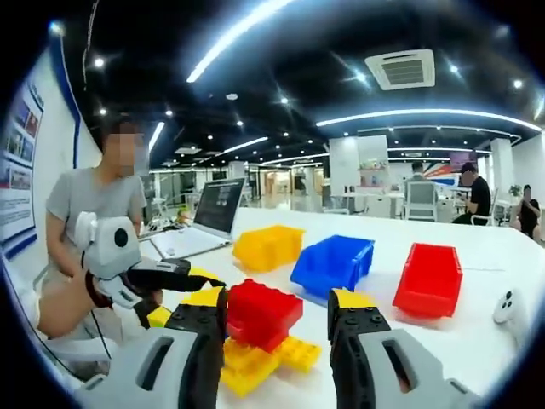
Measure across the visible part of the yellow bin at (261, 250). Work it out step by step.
Real size ~ 18.3 cm
Edges: (235, 256), (302, 241)
Apparent size = sqrt((302 - 235)**2 + (256 - 241)**2) = 69 px
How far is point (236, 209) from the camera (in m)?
0.64
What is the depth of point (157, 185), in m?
4.58
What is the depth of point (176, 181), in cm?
480.7
